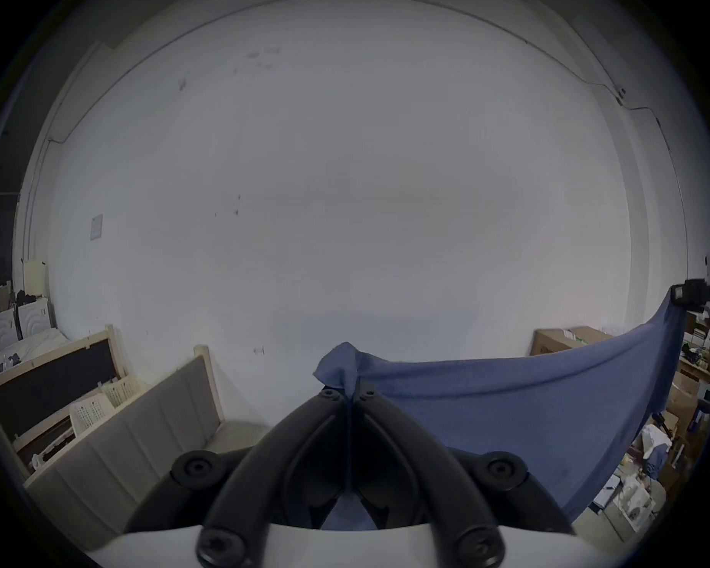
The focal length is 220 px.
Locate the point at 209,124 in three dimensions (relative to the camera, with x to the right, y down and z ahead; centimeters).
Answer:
(-66.8, -74.8, 67.8)

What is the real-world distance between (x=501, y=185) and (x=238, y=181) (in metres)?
1.073

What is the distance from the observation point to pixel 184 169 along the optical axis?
0.704 metres

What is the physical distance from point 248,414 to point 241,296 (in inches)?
22.82

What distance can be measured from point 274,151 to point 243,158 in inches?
5.31

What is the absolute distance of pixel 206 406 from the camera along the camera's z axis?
2.274ft

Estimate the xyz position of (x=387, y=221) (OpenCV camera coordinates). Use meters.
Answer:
(0.114, -0.221, 0.746)

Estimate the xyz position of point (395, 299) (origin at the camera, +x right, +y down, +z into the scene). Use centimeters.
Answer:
(14.6, 5.5, 77.9)

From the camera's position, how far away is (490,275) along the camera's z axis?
76.9cm

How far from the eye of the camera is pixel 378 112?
68.7cm

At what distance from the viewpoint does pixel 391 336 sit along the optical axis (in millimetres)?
795

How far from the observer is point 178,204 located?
2.372 ft

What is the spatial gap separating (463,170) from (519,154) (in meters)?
0.362

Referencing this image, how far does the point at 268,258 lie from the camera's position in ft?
2.487

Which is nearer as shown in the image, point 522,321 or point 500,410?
point 500,410

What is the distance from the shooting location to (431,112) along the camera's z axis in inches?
26.84

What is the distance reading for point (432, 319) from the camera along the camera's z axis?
789mm

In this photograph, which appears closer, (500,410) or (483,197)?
(500,410)

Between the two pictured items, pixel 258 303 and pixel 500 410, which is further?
pixel 258 303

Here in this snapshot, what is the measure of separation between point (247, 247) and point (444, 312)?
0.789 meters

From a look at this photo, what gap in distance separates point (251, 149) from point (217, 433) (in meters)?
1.238
